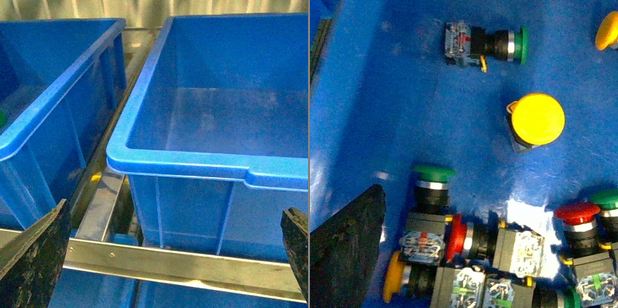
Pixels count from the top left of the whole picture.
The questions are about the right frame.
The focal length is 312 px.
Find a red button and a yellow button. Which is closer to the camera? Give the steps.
Red button: pixel (576, 212), depth ≈ 23.8 cm
Yellow button: pixel (538, 120), depth ≈ 20.9 cm
Comparison: 20.9 < 23.8
Answer: yellow button
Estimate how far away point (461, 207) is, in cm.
25.8
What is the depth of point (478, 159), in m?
0.269
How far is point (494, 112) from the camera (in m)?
0.278
